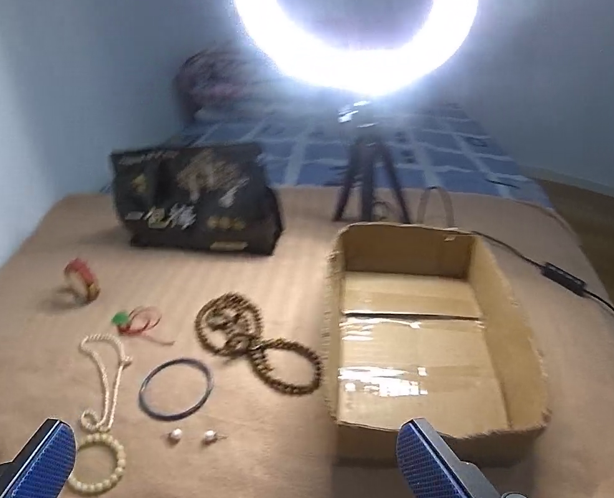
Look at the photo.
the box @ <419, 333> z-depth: 36.9 centimetres
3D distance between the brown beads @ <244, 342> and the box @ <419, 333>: 17.5 centimetres
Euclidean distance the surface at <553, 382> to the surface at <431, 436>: 31.4 centimetres
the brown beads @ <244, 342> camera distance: 36.1 centimetres
